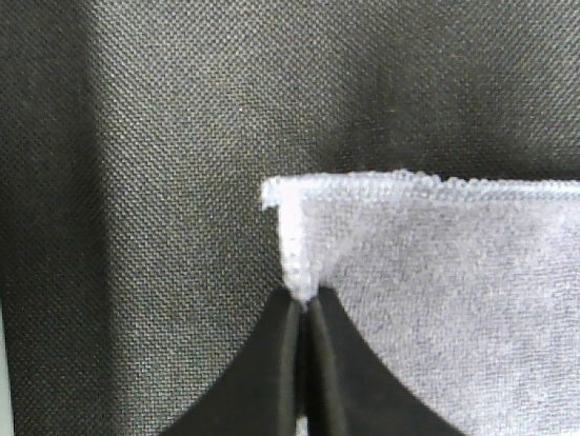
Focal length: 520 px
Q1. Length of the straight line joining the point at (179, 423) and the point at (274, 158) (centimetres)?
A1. 11.1 cm.

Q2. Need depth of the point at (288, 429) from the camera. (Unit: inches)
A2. 2.8 in.

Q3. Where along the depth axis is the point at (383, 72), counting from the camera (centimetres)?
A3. 16.8 cm.

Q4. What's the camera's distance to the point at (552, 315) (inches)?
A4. 6.4 in.

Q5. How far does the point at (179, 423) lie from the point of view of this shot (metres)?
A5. 0.070 m.

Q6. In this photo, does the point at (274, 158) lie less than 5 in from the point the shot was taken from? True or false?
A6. False.

